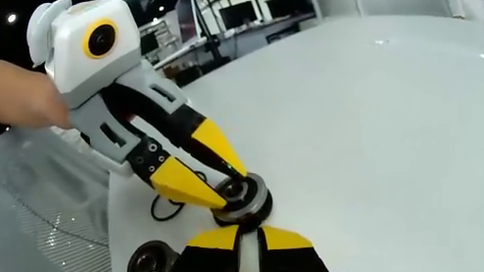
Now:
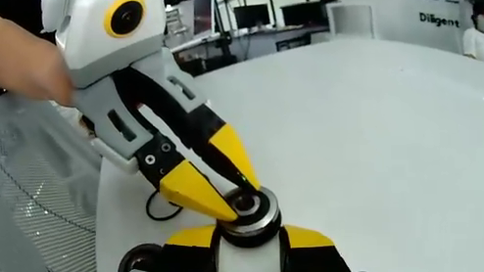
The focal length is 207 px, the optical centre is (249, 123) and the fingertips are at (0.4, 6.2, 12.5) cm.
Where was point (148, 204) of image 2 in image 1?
[152, 208]
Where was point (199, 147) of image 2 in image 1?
[185, 144]
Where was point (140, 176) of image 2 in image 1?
[137, 178]
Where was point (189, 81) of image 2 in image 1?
[170, 86]
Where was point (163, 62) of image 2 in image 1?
[143, 73]
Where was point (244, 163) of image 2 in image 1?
[228, 153]
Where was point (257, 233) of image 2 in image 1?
[248, 217]
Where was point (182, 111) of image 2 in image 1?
[165, 113]
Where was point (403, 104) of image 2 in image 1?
[389, 74]
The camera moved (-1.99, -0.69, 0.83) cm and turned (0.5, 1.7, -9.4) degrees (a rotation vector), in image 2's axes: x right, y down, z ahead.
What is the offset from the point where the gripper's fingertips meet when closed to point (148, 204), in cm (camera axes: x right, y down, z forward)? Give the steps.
In image 1: (152, 208)
Lens distortion: too large to triangulate
Estimated depth ≈ 16.3 cm
Right of the camera ≈ -9.2 cm
Down from the camera ≈ 7.4 cm
From the fingertips = (right, down, depth) - fingertips = (-9.2, 7.4, 16.3) - (0.4, 6.2, 12.5) = (-9.6, 1.2, 3.8) cm
Between the fingers? no
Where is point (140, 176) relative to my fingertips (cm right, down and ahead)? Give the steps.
In image 1: (137, 178)
Lens distortion: too large to triangulate
Estimated depth ≈ 20.5 cm
Right of the camera ≈ -12.2 cm
Down from the camera ≈ 5.9 cm
From the fingertips = (right, down, depth) - fingertips = (-12.2, 5.9, 20.5) - (0.4, 6.2, 12.5) = (-12.6, -0.3, 8.0) cm
Between the fingers? no
